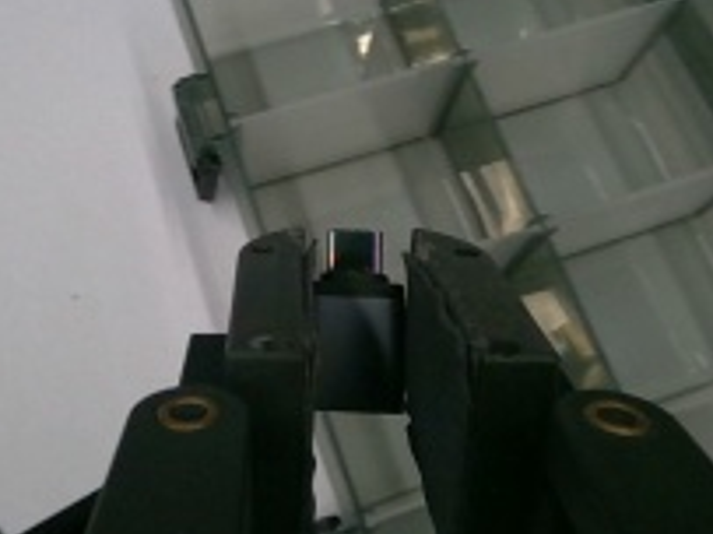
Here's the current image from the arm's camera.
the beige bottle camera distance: not in frame
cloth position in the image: can't see any cloth
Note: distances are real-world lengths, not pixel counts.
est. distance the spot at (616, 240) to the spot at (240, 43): 5.0 inches
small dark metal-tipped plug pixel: (352, 324)
